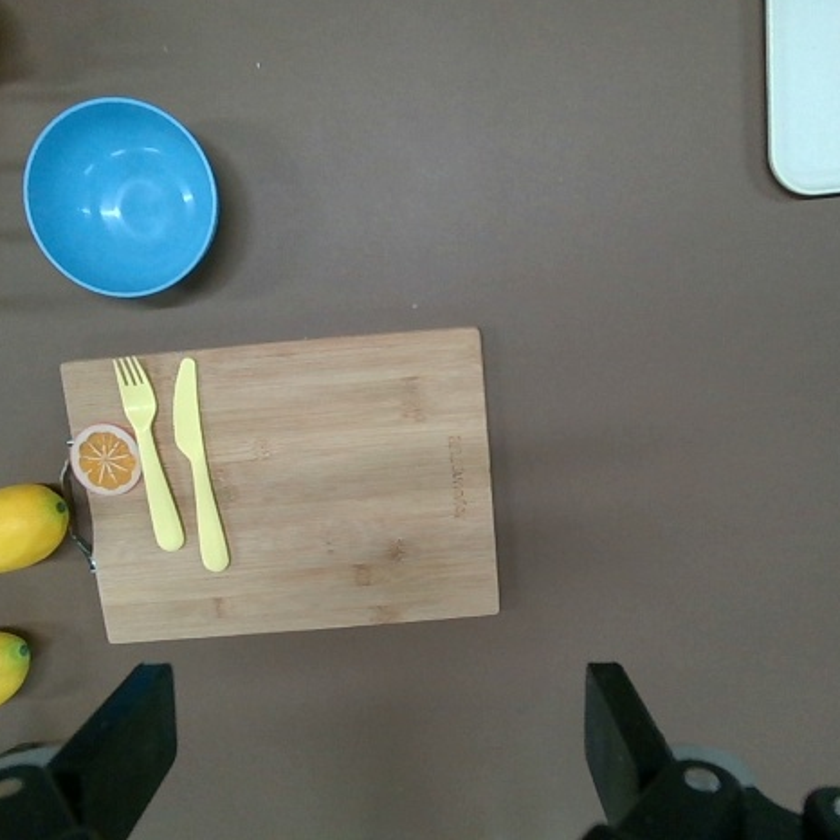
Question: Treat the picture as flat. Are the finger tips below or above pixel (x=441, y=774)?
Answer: above

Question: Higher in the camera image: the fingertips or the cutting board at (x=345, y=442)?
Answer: the cutting board at (x=345, y=442)

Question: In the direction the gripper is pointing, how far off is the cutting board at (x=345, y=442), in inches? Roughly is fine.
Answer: 15 in

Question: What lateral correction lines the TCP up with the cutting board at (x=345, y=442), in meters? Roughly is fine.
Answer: 0.05 m to the left

